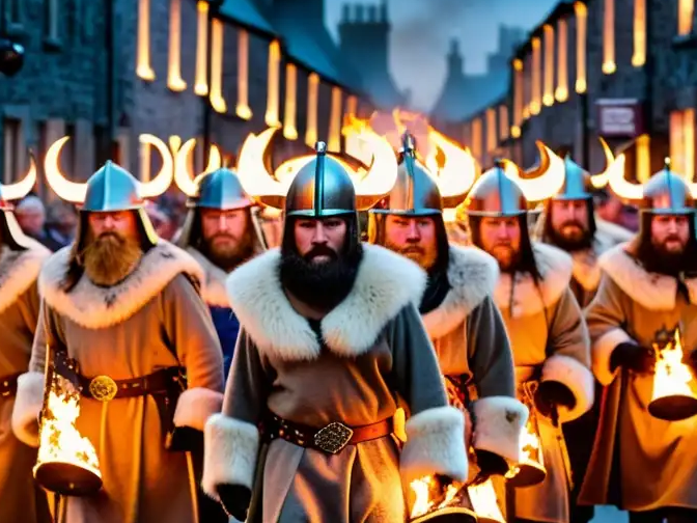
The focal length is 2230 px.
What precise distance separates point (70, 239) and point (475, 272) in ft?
31.0

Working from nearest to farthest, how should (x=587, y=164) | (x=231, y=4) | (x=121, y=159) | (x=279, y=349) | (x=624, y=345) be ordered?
(x=279, y=349), (x=624, y=345), (x=121, y=159), (x=587, y=164), (x=231, y=4)

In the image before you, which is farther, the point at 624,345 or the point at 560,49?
the point at 560,49

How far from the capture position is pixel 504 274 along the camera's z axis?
10.2 metres

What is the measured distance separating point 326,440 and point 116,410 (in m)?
2.05

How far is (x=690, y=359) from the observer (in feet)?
35.6

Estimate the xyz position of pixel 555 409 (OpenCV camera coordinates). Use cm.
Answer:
(94, 67, 1010)

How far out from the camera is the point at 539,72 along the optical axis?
5536 centimetres

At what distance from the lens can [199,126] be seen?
43647 millimetres

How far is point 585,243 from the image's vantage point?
12734 millimetres

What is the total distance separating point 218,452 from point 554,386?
110 inches

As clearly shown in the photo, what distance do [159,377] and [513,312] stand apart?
1700mm

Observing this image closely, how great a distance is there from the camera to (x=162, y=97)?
3922 centimetres

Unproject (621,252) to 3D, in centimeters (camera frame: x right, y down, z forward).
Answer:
(137, -4, 1118)

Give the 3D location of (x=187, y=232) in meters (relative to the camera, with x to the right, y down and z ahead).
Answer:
(-0.83, -0.15, 11.51)

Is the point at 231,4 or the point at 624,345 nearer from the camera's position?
the point at 624,345

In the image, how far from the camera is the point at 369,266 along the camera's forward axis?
302 inches

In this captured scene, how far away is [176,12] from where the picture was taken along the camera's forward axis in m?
41.2

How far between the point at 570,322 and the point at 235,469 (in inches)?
117

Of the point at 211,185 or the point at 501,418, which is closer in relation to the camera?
the point at 501,418

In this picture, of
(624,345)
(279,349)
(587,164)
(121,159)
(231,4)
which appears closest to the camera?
(279,349)

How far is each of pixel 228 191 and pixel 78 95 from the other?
19.6m

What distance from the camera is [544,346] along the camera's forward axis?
401 inches
